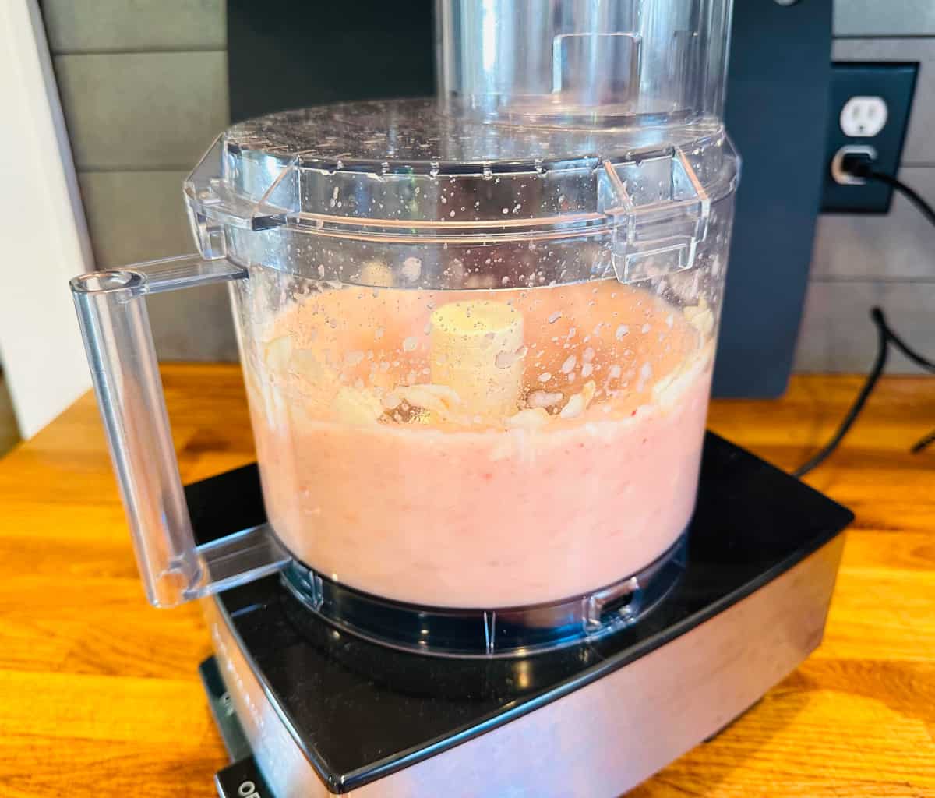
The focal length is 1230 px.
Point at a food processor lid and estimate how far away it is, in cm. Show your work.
Position in the image: (458, 178)
Edge pixels: (188, 178), (731, 181)
Span in the image = √((731 − 188)² + (181 − 178)²) = 543 px
Actual span ≈ 23.1 cm
Depth = focal length × actual span ÷ span in the image = 1230 × 23.1 ÷ 543 = 52.3 cm
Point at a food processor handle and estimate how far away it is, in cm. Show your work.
Position in the image: (153, 432)
Edge pixels: (116, 270), (197, 595)
Span in the image = √((197 − 116)² + (595 − 270)²) = 335 px
Actual span ≈ 14.9 cm
Depth = focal length × actual span ÷ span in the image = 1230 × 14.9 ÷ 335 = 54.7 cm
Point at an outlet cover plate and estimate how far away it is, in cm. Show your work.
Position in the image: (882, 141)
Edge pixels: (854, 213), (882, 63)
Span in the image = √((882 − 854)² + (213 − 63)²) = 153 px
Actual span ≈ 10.2 cm
Depth = focal length × actual span ÷ span in the image = 1230 × 10.2 ÷ 153 = 82.0 cm
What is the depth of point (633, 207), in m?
0.516
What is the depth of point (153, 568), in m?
0.572
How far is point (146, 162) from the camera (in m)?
0.888
